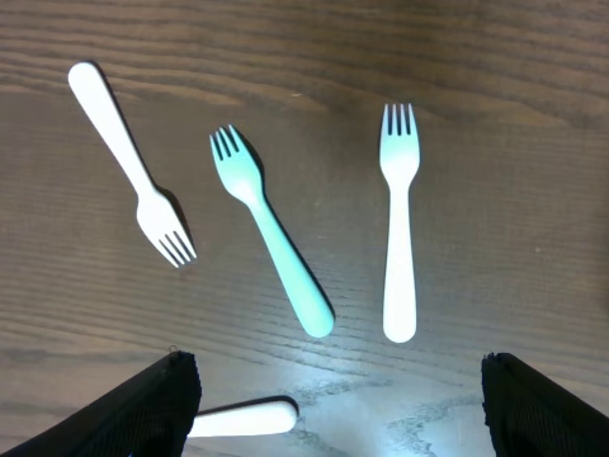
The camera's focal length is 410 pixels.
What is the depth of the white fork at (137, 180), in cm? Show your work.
True span ≈ 16.0 cm
Endpoints: (76, 65), (182, 265)
Span in pixels = √((182 − 76)² + (265 − 65)²) = 226 px
Depth = focal length × true span ÷ span in pixels = 410 × 16.0 ÷ 226 = 29.0 cm
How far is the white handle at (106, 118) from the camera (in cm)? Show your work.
True span ≈ 10.3 cm
Endpoints: (76, 63), (146, 190)
Span in pixels = √((146 − 76)² + (190 − 63)²) = 145 px
Depth = focal length × true span ÷ span in pixels = 410 × 10.3 ÷ 145 = 29.1 cm
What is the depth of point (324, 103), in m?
0.28
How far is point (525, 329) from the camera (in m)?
0.28
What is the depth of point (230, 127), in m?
0.29
